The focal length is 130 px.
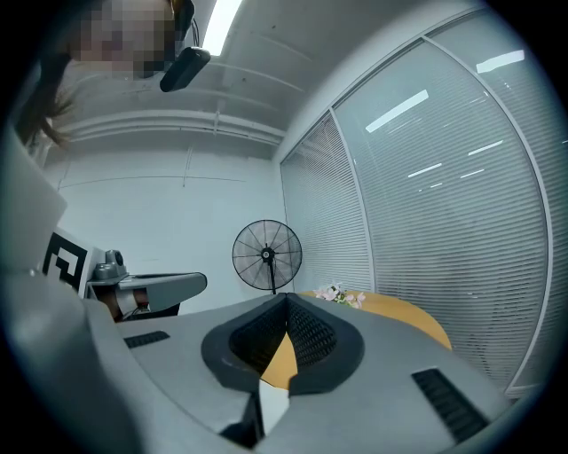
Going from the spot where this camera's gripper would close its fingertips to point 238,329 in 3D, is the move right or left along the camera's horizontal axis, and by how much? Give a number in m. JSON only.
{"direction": "left", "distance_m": 0.019}

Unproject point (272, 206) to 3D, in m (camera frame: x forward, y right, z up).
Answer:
(1.945, -0.219, 0.295)

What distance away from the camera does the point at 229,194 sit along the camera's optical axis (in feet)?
5.67

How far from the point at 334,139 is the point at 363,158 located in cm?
38.7

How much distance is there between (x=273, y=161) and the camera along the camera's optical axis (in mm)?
2094

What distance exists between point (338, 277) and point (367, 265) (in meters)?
0.30

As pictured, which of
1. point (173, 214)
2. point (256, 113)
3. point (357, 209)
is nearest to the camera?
point (357, 209)

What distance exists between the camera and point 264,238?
4.830ft

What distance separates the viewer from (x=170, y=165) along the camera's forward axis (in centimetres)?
142.9

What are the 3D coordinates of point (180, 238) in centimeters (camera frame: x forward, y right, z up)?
(136.1, -127.5, -15.4)

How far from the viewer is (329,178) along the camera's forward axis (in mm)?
1152

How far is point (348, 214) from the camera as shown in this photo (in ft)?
3.28

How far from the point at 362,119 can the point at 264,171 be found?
61.42 inches

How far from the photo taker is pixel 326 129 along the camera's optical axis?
114.6 centimetres

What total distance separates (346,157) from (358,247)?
28.84 inches

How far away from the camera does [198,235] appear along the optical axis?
1.46 m

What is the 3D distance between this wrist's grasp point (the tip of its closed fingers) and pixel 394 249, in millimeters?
901

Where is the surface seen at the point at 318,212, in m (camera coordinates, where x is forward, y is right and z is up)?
(1.292, 0.306, 0.136)

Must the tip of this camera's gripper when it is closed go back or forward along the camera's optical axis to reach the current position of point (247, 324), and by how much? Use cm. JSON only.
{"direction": "back", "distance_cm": 4.3}

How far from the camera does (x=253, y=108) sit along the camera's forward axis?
1.81m

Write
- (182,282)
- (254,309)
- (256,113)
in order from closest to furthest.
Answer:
1. (254,309)
2. (182,282)
3. (256,113)

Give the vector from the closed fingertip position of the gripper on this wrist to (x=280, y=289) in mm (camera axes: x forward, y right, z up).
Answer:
(1526, -82, -765)

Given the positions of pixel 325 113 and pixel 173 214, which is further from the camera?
pixel 173 214

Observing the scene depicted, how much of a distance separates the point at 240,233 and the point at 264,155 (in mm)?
1473

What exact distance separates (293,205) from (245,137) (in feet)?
4.05

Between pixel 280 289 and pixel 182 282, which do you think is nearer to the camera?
pixel 182 282

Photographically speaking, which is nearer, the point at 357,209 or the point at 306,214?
the point at 357,209
